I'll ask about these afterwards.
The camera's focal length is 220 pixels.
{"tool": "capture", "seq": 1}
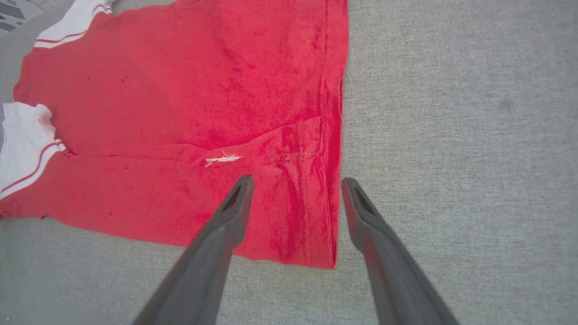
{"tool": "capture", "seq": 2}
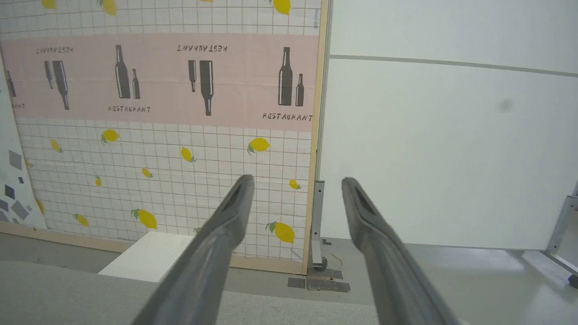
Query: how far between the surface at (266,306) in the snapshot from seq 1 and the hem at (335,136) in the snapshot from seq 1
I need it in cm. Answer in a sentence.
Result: The 3D distance between the surface at (266,306) in the snapshot from seq 1 and the hem at (335,136) in the snapshot from seq 1 comes to 13.2 centimeters.
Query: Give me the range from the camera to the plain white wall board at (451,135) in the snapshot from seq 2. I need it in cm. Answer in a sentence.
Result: From the lens, the plain white wall board at (451,135) in the snapshot from seq 2 is about 92.3 centimeters away.
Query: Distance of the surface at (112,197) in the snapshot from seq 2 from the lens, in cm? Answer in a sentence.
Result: From the lens, the surface at (112,197) in the snapshot from seq 2 is about 93.8 centimeters away.
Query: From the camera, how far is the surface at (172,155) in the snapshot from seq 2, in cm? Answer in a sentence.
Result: Measured from the camera, the surface at (172,155) in the snapshot from seq 2 is 85.8 centimeters away.
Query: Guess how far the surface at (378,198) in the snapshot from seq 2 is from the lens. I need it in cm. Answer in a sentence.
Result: The camera is separated from the surface at (378,198) in the snapshot from seq 2 by 101.9 centimeters.
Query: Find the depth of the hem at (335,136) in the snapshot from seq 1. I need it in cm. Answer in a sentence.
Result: The hem at (335,136) in the snapshot from seq 1 appears at a camera distance of 15.3 centimeters.
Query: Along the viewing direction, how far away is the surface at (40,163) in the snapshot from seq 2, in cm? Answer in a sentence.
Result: The distance between the lens and the surface at (40,163) in the snapshot from seq 2 is 92.9 centimeters.
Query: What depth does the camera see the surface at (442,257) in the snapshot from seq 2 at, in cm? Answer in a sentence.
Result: The estimated depth of the surface at (442,257) in the snapshot from seq 2 from the camera is 110.1 centimeters.
